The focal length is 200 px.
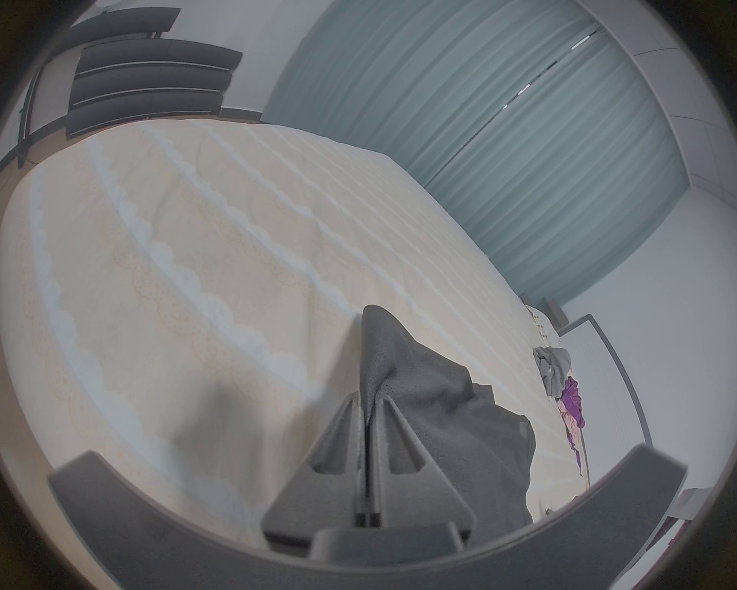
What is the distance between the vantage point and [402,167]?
4.366 feet

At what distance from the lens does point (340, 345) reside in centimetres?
14.4

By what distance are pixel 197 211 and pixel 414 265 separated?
0.931 feet

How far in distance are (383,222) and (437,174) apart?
1.303 metres

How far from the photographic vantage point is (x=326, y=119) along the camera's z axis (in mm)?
1261

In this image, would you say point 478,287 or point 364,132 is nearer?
point 478,287

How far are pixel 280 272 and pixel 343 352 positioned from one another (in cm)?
7.7

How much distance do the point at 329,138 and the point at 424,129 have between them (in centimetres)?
75.1

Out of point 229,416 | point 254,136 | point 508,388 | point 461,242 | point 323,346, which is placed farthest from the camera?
point 461,242

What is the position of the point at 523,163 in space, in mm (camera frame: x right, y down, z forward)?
(1097, -926, 1015)

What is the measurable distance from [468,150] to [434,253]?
1.286m

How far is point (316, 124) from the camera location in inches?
51.17

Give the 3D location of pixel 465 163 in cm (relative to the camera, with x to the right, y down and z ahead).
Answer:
(69.6, -93.6, 117.3)

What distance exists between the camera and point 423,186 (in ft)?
4.475

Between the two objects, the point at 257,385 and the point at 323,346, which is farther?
the point at 323,346

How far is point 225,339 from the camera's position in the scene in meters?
0.093

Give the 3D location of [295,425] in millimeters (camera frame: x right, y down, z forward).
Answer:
(-39, 70, 92)

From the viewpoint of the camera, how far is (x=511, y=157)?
3.372ft

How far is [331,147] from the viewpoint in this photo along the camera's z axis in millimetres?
456

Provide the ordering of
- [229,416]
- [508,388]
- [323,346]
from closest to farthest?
[229,416]
[323,346]
[508,388]

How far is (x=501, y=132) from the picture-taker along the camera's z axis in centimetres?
96.0

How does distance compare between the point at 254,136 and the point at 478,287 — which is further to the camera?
the point at 478,287

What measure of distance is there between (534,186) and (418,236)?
1.438 metres
